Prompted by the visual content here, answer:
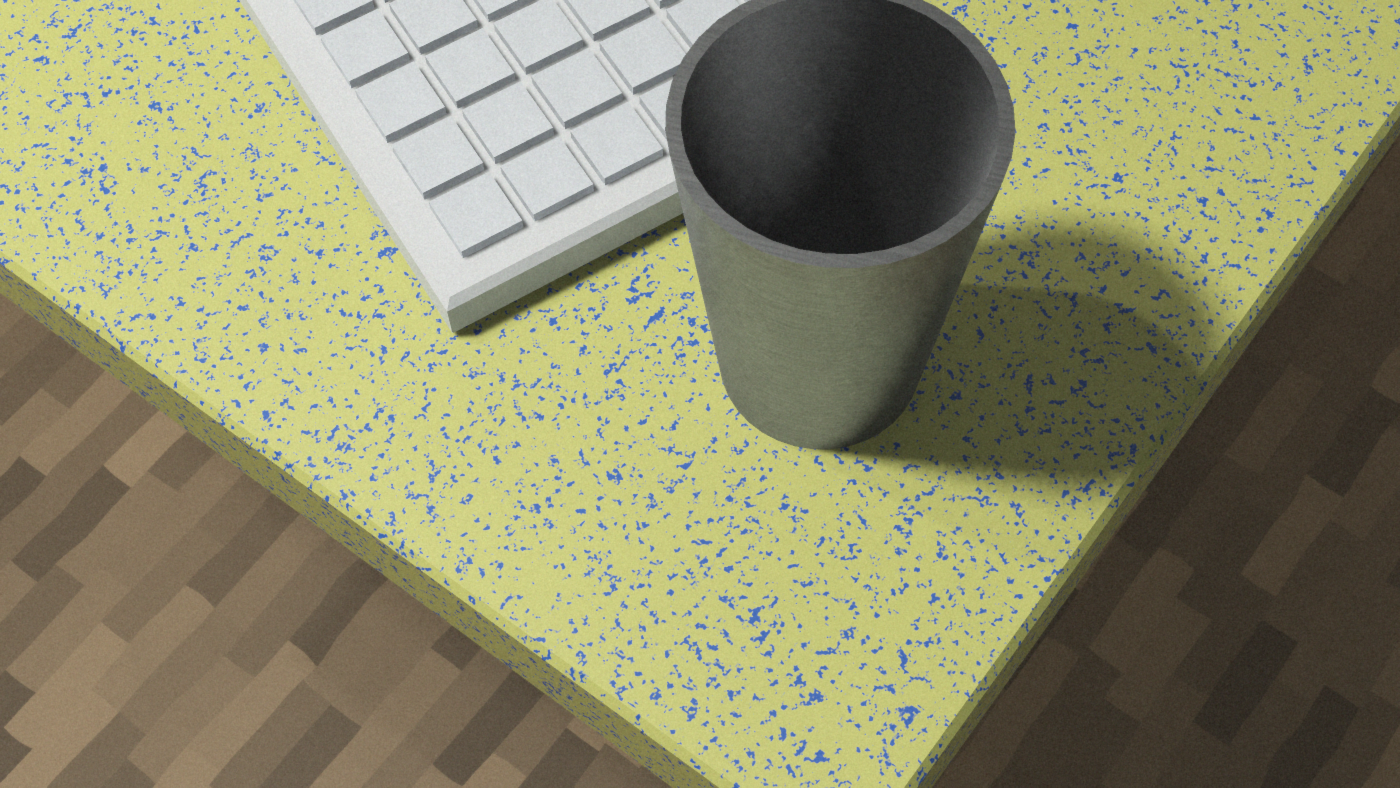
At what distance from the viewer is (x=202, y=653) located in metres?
1.150

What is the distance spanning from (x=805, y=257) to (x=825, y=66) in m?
0.063

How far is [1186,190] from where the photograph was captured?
0.483m

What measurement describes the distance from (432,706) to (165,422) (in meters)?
0.253

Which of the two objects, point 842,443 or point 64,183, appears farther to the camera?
point 64,183

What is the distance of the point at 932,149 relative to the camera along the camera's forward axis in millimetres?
415

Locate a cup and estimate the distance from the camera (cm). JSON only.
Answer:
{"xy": [834, 176], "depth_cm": 43.9}

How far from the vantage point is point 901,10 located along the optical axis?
0.393m

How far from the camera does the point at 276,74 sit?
50.3 cm

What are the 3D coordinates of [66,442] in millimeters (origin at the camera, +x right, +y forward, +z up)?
(-386, 1215, -30)

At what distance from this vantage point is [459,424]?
456mm

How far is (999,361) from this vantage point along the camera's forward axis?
46.2 centimetres

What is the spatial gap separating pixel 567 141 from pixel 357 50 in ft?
0.189

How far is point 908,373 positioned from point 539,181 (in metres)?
0.102

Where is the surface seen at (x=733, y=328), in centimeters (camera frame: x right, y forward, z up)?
(0.7, 40.9, 1.3)

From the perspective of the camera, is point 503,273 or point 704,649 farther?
point 503,273

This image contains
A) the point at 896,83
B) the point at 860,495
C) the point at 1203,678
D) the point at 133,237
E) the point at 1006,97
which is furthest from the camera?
the point at 1203,678

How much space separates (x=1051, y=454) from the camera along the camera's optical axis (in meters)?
0.450
